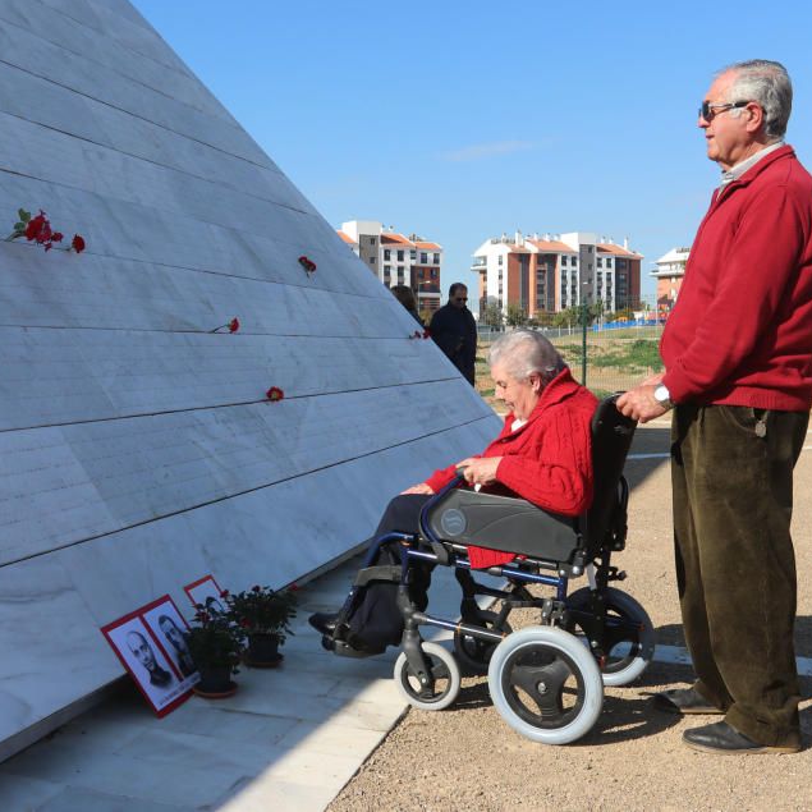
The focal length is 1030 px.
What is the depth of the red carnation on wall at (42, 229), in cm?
497.3
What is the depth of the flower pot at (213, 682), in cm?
388.5
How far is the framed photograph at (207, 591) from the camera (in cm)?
433.2
